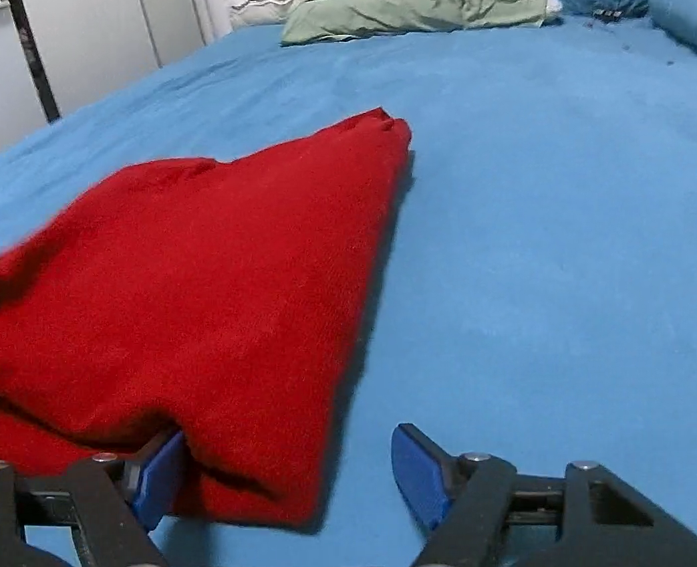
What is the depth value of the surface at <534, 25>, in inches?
Approximately 35.9 inches

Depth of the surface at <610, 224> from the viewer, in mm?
Approximately 213 millimeters

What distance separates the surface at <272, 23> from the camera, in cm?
Approximately 129.2 centimeters

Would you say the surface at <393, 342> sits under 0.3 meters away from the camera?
Yes

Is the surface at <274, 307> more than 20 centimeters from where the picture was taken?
No

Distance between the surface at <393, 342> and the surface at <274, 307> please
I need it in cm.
Approximately 4.0 centimeters

